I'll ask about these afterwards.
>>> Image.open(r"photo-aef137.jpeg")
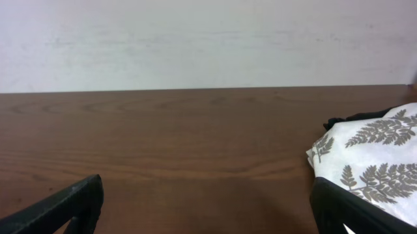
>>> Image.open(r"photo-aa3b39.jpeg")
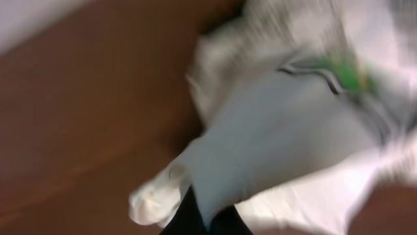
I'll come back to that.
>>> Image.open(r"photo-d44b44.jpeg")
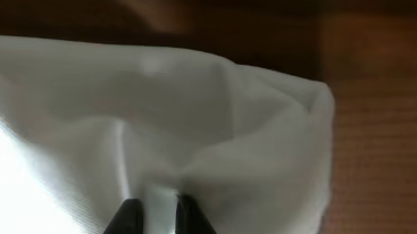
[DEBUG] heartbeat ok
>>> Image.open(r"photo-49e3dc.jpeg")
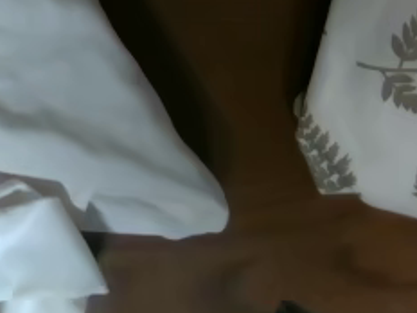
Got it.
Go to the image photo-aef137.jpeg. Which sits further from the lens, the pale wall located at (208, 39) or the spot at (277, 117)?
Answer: That would be the pale wall located at (208, 39).
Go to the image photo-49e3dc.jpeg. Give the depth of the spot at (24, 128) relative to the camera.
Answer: 244 millimeters.
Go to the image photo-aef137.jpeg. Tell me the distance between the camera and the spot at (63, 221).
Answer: That's 71 millimeters.
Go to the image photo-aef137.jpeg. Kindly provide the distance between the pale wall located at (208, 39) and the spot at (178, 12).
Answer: That's roughly 98 millimeters.
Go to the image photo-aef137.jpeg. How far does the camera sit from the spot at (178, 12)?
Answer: It's roughly 517 millimeters from the lens.
